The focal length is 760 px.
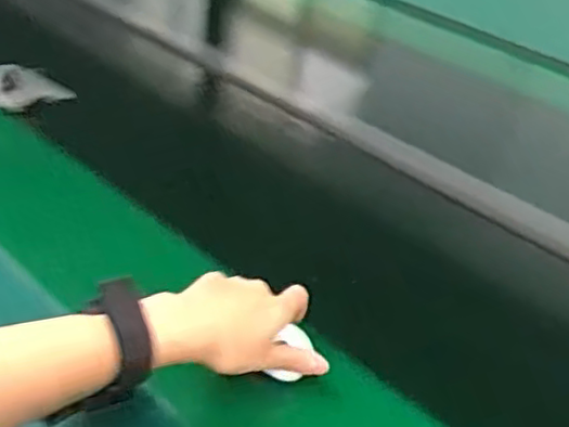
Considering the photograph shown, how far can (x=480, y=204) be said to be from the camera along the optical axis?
2.613 feet

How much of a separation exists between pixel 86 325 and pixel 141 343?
0.106ft

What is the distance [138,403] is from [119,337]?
10.0 centimetres

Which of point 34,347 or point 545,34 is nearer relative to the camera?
point 34,347

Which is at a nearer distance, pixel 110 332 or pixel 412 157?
pixel 110 332

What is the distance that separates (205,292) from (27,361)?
135 millimetres

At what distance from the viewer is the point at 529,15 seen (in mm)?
1916

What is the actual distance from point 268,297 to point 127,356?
124 millimetres

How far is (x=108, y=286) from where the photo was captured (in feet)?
1.410

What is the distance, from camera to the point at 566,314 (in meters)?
1.297

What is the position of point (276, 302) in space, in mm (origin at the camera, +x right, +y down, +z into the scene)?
(-5, 61, 517)

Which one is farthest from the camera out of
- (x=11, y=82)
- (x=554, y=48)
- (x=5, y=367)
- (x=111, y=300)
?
(x=554, y=48)

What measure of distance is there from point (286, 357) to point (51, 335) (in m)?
0.168

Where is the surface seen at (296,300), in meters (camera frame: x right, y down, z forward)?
(0.008, 0.062, 0.537)

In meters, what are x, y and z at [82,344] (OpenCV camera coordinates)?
(-0.110, 0.071, 0.408)

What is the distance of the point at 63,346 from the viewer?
405 millimetres

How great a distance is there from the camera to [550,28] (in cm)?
190.4

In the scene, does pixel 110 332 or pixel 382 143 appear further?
pixel 382 143

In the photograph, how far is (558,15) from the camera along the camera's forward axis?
1890 millimetres

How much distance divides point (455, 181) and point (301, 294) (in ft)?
1.068

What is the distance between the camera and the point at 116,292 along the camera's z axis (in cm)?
42.9

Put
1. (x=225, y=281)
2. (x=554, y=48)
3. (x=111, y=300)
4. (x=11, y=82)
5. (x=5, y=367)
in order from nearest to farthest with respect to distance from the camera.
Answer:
(x=5, y=367)
(x=111, y=300)
(x=225, y=281)
(x=11, y=82)
(x=554, y=48)

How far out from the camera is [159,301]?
1.510 feet
